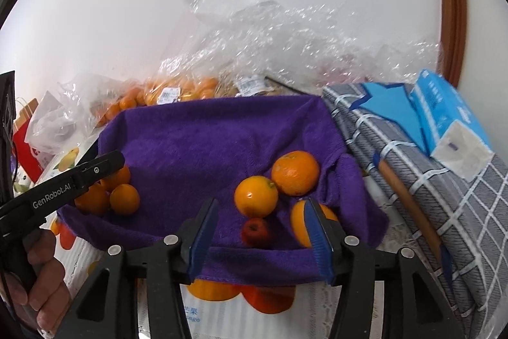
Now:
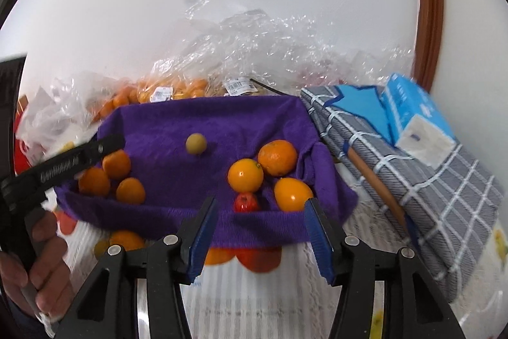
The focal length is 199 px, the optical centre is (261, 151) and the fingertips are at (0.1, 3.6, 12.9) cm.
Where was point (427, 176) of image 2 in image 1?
[462, 191]
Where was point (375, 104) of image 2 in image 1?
[405, 104]
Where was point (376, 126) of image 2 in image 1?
[409, 131]
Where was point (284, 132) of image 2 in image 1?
[304, 139]
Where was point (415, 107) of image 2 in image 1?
[453, 110]
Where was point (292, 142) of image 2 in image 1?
[314, 154]
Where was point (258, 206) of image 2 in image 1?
[269, 236]
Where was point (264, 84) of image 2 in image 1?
[280, 82]
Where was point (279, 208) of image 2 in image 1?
[296, 238]
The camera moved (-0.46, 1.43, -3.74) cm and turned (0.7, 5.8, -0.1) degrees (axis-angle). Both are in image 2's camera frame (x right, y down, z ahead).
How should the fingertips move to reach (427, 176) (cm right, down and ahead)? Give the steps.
Match in image 1: (462, 191)
Lens distortion: too large to triangulate
Depth by eye ≈ 18.3 cm
Right of the camera ≈ 20.8 cm
Down from the camera ≈ 3.1 cm
From the fingertips = (right, down, depth) - fingertips = (20.8, 3.1, 18.3) - (0.1, 3.6, 12.9) = (20.7, -0.5, 5.4) cm
Between the fingers? no
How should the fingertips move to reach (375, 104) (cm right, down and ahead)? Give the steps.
Match in image 1: (405, 104)
Lens distortion: too large to triangulate
Depth by eye ≈ 28.2 cm
Right of the camera ≈ 18.8 cm
Down from the camera ≈ -7.8 cm
From the fingertips = (right, down, depth) - fingertips = (18.8, -7.8, 28.2) - (0.1, 3.6, 12.9) = (18.7, -11.4, 15.3) cm
Between the fingers? no
